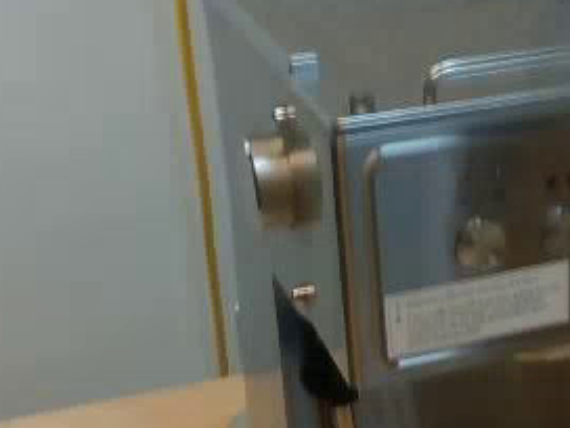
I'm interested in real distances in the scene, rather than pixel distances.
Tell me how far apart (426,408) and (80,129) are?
2.513 feet

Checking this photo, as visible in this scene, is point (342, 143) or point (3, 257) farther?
point (3, 257)

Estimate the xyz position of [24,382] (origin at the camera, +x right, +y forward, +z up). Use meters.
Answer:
(-0.267, 1.352, -0.176)

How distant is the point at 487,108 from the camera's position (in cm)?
40.8

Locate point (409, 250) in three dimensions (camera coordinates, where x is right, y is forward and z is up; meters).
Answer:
(0.041, 0.418, -0.012)

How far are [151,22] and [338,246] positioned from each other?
34.30 inches

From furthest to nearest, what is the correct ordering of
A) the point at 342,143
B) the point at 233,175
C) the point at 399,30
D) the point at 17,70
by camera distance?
the point at 17,70, the point at 233,175, the point at 399,30, the point at 342,143

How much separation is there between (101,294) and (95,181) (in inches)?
4.77

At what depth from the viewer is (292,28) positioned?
50.0cm

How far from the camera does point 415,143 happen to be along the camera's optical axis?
40.6 cm

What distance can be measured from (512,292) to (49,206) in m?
0.91

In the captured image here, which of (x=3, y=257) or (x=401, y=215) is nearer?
(x=401, y=215)

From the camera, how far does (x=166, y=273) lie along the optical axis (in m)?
1.35

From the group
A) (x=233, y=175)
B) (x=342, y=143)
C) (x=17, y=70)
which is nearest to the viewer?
(x=342, y=143)

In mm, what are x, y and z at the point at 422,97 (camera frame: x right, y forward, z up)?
(44, 413, 38)

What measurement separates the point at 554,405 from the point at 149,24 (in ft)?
2.50

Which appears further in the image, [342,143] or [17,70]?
[17,70]

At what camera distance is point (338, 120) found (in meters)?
0.40

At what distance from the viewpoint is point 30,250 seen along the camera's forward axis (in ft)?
4.28

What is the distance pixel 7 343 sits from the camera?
1331 millimetres

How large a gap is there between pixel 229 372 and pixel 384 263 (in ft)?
3.29

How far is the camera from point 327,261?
17.34 inches

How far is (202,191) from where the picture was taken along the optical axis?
4.353 feet
